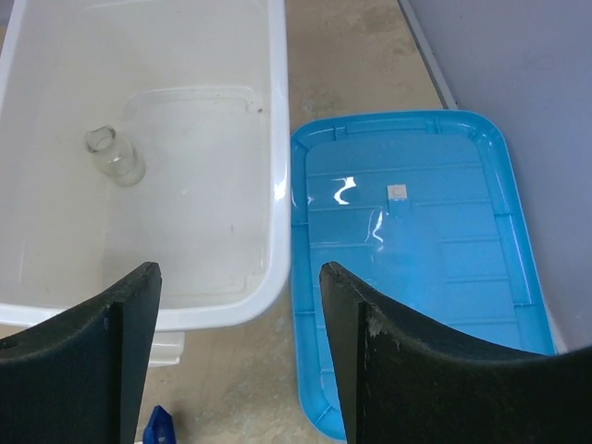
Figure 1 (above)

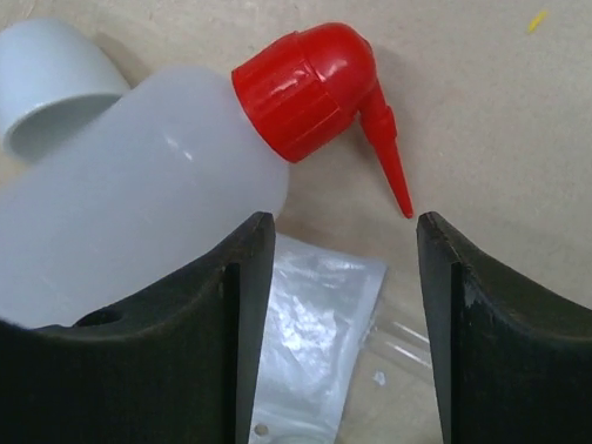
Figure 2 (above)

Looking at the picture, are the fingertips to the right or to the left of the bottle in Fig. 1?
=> Right
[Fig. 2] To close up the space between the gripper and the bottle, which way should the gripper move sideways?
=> Left
